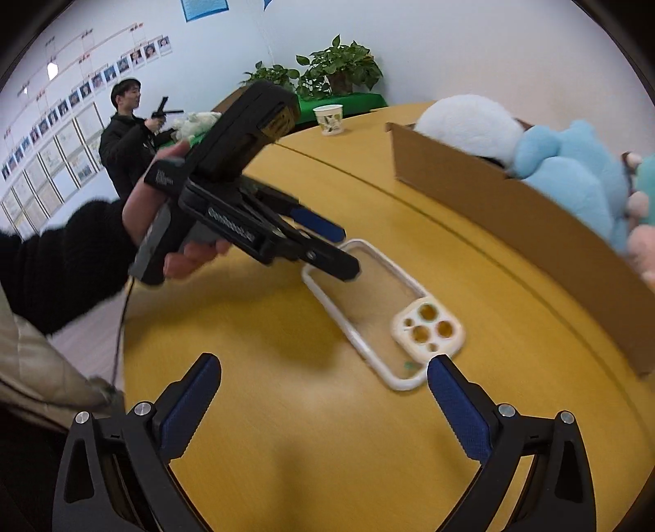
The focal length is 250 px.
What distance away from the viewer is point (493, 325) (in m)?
0.173

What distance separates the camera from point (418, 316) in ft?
0.597

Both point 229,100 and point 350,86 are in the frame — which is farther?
point 229,100

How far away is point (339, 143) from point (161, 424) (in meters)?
0.560

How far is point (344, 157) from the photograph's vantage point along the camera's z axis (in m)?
0.429

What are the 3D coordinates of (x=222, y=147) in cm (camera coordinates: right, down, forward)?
(-6.9, -9.0, 14.2)

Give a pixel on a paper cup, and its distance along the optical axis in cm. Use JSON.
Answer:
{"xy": [330, 119], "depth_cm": 50.8}

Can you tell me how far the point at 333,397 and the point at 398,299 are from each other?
99 millimetres

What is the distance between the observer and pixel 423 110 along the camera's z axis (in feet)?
2.248

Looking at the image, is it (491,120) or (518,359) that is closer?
(518,359)

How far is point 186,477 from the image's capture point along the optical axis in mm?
127

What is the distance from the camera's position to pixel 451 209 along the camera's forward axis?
27.2cm

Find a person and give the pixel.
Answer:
(123, 135)

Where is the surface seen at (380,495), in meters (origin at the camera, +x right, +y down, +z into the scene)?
(0.034, 0.133, 0.112)

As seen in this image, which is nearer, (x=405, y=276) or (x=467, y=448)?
(x=467, y=448)

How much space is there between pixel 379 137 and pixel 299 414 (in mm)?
552

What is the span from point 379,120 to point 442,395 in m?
0.726

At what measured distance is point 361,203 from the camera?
1.034 feet

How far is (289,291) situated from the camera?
235 mm
